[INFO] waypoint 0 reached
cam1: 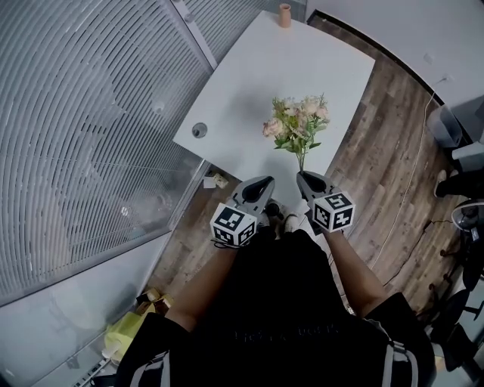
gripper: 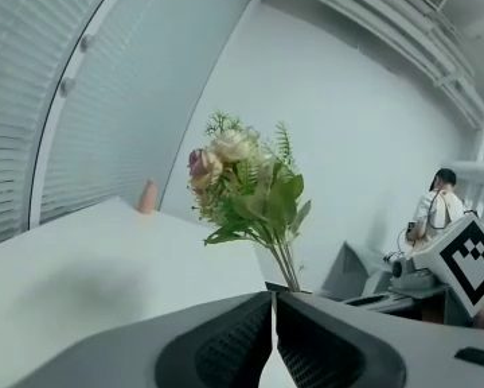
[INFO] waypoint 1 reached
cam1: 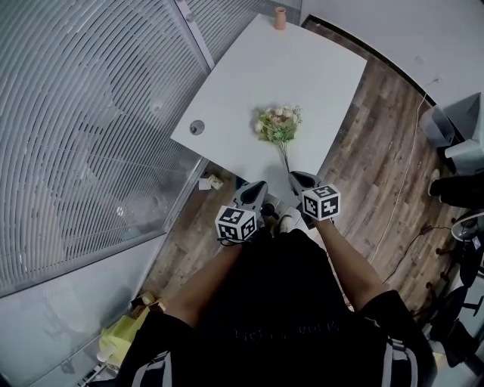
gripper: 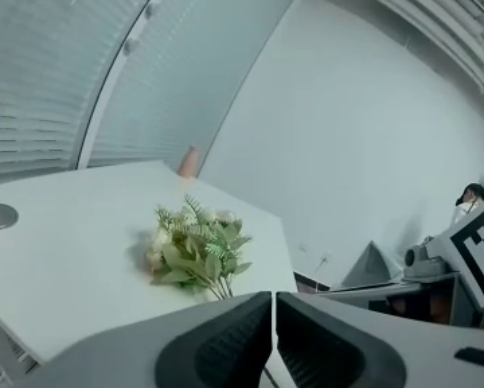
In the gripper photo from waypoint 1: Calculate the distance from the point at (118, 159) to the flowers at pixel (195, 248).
roughly 0.56 m

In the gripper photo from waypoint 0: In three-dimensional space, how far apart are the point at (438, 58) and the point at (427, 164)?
Approximately 1.23 m.

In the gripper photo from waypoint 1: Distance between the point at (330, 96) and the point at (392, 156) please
Looks like 0.83 m.

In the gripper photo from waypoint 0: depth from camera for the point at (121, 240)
That's 0.53 m.

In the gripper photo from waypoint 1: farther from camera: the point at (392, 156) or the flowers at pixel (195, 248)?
The point at (392, 156), it's more distant.

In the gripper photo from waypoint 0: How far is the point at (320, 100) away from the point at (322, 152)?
It's about 0.49 m.

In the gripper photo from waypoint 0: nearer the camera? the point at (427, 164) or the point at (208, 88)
That would be the point at (208, 88).

